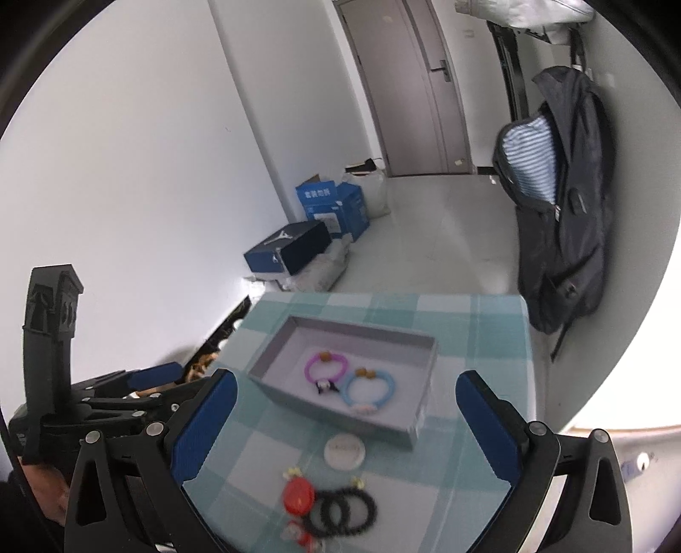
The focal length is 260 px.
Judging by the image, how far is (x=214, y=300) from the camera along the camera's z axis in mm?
1060

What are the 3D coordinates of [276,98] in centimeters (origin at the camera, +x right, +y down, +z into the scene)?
(-41.8, -114.7, 116.9)

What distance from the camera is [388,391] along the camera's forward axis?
10.34 inches

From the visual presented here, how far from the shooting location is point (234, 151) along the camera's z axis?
102.6 cm

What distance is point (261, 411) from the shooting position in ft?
0.951

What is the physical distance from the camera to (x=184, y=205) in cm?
88.1

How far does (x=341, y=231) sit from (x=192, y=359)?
1.021 m

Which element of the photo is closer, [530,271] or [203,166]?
[530,271]

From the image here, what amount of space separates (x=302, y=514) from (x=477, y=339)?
0.881 ft

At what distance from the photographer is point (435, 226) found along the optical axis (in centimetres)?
139.3

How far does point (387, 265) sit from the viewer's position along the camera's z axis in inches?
48.13

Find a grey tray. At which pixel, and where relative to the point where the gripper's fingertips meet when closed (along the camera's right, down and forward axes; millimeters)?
[425,383], offset (63, 36, 72)

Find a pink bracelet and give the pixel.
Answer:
(325, 368)

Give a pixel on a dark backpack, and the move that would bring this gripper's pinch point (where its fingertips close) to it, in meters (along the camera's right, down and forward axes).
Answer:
(561, 212), offset (0.317, -0.160, 0.151)

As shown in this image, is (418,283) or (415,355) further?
(418,283)

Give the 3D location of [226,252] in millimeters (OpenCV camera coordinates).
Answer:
(-551, -195, 1090)

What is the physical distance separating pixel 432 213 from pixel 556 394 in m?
1.325

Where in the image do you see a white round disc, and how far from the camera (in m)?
(344,451), 0.228 m

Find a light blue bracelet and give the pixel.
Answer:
(367, 389)

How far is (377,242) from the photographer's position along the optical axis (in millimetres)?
1422

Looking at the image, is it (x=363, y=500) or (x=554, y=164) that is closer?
(x=363, y=500)

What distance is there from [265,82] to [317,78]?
0.577 m
